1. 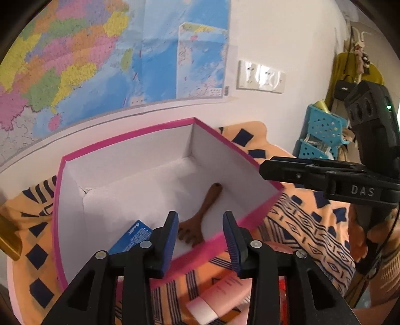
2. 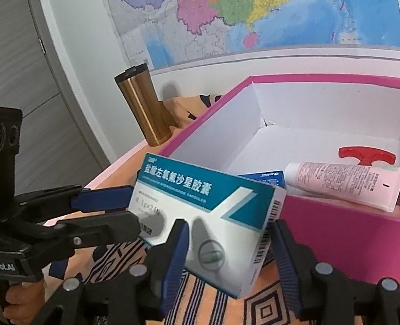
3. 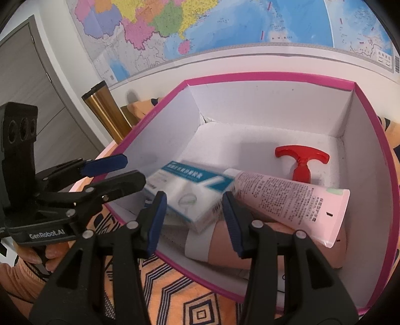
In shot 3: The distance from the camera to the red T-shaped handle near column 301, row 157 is 6.8 inches.
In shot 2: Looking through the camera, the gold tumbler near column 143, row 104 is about 20.1 inches away.
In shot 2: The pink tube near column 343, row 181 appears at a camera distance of 7.9 inches.
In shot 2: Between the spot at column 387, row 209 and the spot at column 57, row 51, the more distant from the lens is the spot at column 57, row 51.
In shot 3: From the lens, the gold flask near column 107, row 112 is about 14.5 inches away.
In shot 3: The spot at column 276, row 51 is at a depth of 6.7 inches.
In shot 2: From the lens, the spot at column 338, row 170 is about 8.4 inches away.
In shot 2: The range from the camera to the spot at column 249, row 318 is 6.9 inches.
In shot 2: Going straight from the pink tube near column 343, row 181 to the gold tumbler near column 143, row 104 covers 17.4 inches.
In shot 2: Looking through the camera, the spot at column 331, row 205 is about 5.0 inches away.
